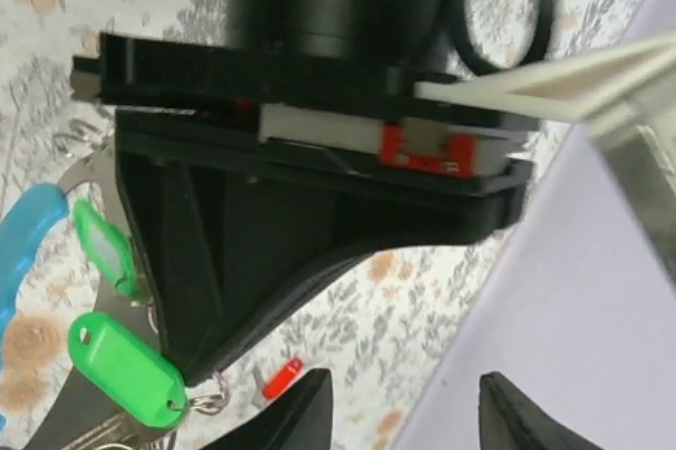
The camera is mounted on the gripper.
[request] How far is the green key at (115, 361) from where the picture was taken?
[reply] Its depth is about 7.5 inches.
[request] How long is the green key at (115, 361) in actual size?
[reply] Roughly 1.8 inches.
